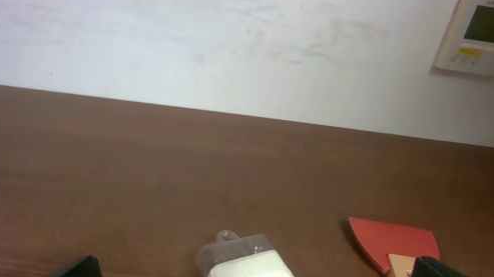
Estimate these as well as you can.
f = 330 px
Suppose you stand behind the camera facing the same way. Which shoulder, right or left, is the scraper farther from? left
If only the gripper can be moved, which way, right or left, should it go in the camera image to line up with the scraper? right
